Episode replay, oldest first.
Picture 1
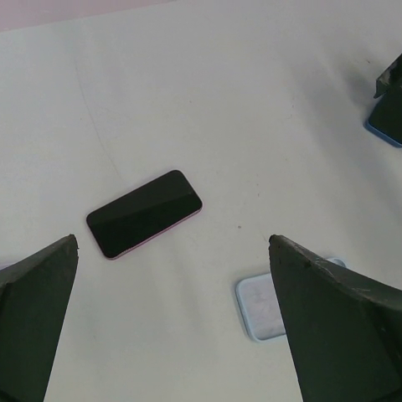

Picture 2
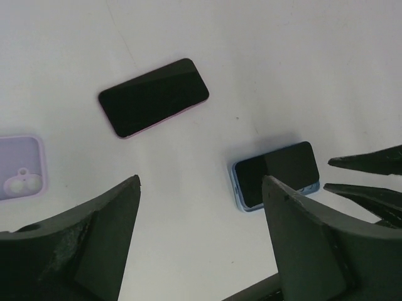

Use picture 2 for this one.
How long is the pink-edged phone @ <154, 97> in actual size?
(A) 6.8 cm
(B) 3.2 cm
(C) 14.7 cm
(C) 14.7 cm
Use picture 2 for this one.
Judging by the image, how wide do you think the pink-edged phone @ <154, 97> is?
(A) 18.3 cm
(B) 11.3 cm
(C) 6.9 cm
(C) 6.9 cm
